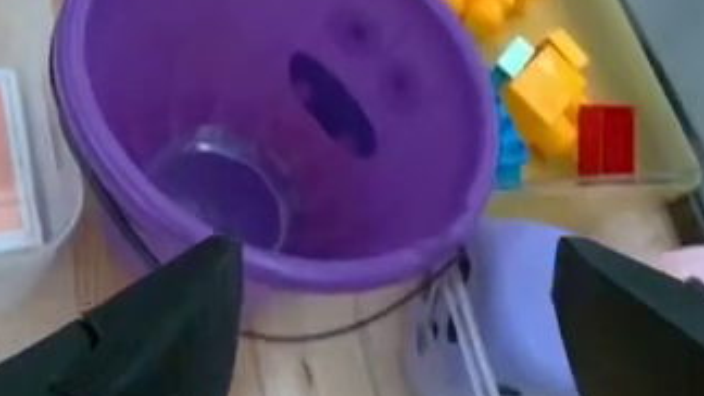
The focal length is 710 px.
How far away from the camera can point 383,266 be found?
9.04 inches

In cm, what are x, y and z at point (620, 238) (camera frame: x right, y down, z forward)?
(17.5, 2.5, 46.8)

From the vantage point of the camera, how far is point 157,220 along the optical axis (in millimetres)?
208

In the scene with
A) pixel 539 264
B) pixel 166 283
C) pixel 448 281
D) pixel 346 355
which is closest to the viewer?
pixel 166 283

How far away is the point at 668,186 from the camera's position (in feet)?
1.38

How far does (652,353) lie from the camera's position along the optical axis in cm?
8.1

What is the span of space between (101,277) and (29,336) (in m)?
0.04

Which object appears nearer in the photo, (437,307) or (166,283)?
(166,283)

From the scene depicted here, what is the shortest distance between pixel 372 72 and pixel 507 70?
0.521ft

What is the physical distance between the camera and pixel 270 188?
379mm

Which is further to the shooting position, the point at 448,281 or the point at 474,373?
the point at 448,281

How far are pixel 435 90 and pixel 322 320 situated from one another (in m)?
0.13

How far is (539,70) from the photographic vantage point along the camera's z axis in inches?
18.62

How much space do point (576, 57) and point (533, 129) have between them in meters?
0.07

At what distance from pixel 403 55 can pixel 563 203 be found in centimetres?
14.3

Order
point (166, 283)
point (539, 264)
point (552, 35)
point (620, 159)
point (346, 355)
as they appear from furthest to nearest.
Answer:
point (552, 35)
point (620, 159)
point (346, 355)
point (539, 264)
point (166, 283)

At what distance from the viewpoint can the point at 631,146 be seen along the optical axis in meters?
0.46

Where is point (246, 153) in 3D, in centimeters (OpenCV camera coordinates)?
(-5.7, -2.4, 37.9)

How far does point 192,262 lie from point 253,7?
24.7 cm

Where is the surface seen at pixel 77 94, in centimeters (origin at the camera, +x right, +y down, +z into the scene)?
(-8.4, -3.2, 21.2)

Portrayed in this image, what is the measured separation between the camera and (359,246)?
315 mm

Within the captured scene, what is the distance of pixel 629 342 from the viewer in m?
0.09

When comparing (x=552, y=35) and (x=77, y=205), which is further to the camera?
(x=552, y=35)
